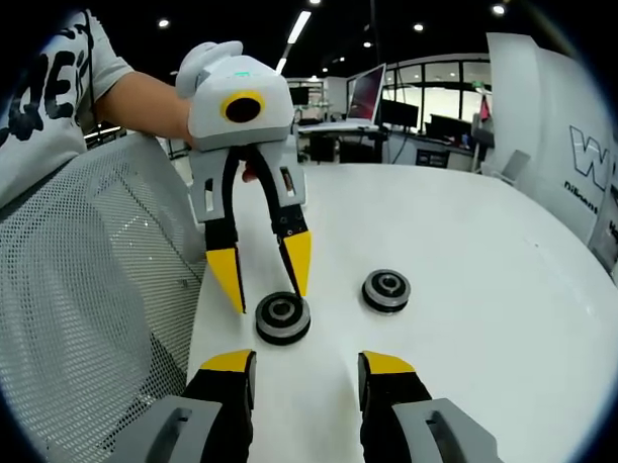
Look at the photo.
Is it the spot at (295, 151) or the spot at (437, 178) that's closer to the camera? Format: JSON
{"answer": "spot at (295, 151)"}
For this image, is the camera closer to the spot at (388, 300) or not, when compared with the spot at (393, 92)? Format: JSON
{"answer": true}
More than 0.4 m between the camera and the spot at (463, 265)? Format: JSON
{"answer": false}
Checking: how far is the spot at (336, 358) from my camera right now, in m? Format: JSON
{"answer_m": 0.134}
